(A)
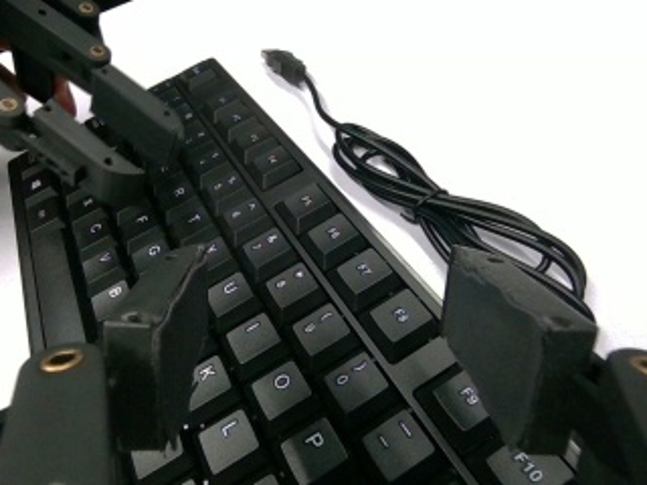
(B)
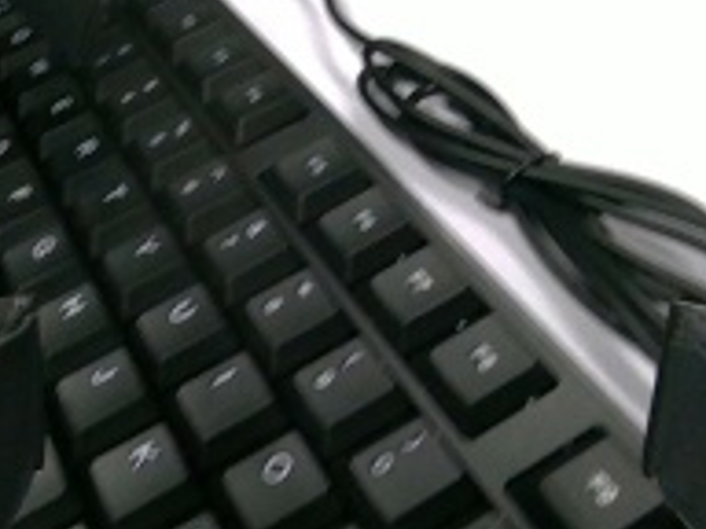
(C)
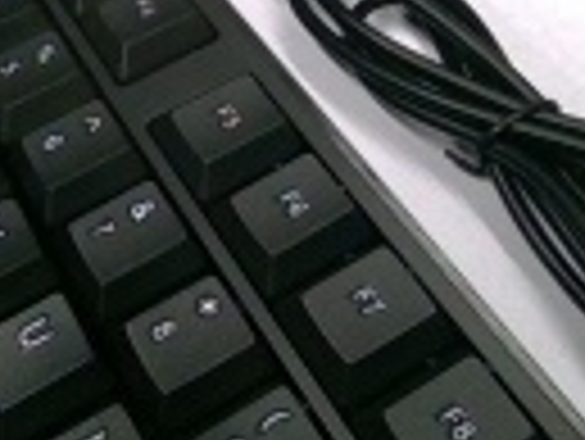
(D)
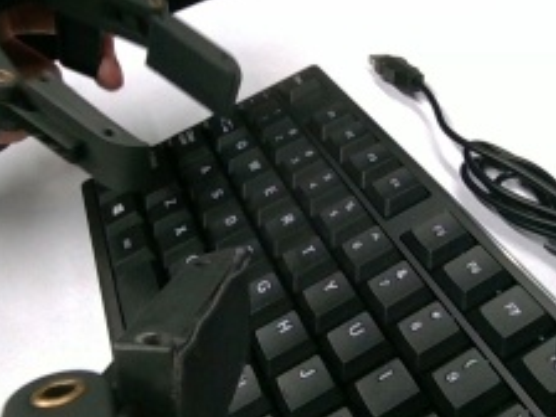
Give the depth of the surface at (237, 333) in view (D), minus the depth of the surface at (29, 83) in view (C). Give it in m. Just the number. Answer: -0.075
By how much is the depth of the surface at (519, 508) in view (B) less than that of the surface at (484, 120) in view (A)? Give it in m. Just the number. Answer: 0.086
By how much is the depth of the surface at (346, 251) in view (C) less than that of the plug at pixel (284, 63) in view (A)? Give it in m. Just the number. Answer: 0.109
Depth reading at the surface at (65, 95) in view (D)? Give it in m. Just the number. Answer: 0.183
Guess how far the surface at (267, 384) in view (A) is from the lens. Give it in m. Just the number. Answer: 0.125
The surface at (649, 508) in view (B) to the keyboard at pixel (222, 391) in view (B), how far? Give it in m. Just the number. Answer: 0.070
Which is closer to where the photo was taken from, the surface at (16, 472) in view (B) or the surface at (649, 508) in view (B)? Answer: surface at (16, 472) in view (B)
